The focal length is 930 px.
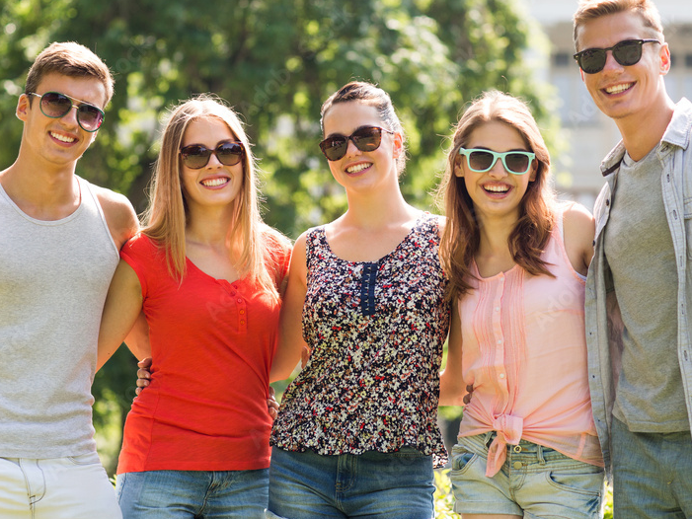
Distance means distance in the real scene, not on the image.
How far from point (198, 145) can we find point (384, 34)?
22.1 feet

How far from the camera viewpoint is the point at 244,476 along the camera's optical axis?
3.32 m

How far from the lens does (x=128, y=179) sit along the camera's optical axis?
10398 millimetres

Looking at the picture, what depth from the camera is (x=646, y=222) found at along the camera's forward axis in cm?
314

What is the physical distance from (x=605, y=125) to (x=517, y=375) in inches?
741

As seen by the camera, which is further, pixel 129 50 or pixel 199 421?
pixel 129 50

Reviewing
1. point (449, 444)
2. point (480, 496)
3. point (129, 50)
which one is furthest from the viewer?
point (449, 444)

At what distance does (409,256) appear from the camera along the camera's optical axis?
3.39m

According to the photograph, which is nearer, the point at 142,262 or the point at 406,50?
the point at 142,262

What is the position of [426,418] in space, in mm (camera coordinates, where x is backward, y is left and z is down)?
(-3292, -287, 564)

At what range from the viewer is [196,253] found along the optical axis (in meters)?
3.49

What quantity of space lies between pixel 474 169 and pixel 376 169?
14.9 inches

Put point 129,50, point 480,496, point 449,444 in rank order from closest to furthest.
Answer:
1. point 480,496
2. point 129,50
3. point 449,444

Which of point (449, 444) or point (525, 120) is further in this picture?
point (449, 444)

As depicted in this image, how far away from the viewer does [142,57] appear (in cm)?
972

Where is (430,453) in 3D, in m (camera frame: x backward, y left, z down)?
(-3.27, -0.30, 0.68)

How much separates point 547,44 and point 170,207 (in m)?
9.95

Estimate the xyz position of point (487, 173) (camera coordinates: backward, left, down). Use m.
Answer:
(-3.38, -0.51, -0.31)

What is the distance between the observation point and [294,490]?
3235mm

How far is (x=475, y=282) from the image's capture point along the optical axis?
3.36 m

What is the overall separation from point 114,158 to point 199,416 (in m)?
7.65

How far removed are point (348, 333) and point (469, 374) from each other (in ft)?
1.50

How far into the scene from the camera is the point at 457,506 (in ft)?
10.6
